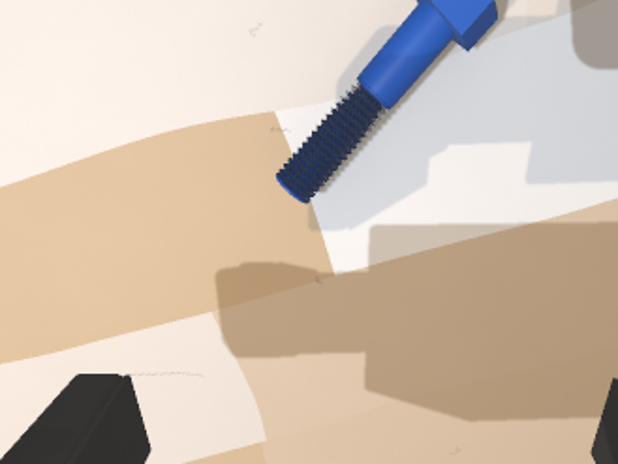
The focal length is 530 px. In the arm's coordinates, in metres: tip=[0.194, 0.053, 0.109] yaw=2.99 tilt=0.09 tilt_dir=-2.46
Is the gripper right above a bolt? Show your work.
Bolt: at (397, 66)
Where the gripper would land: (359, 288)
Gap right in the picture ≈ 0.007 m
Gap up in the picture ≈ 0.055 m
Picture right, in the arm's axes = (cos(yaw), sin(yaw)) = (cos(2.99), sin(2.99)) = (-0.989, 0.151)
Picture up, in the arm's axes = (-sin(yaw), cos(yaw)) = (-0.151, -0.989)
Move = gap right × picture right + gap up × picture up = 0.007 × (-0.989, 0.151) + 0.055 × (-0.151, -0.989) = (-0.015, -0.053) m
Goal = tip + move = (0.194, 0.053) + (-0.015, -0.053) = (0.179, 0.000) m
Length of the move = √((-0.015)² + (-0.053)²) = 0.055 m
Lined up (within 0.02 m)? 0.055 ≥ 0.02, so no
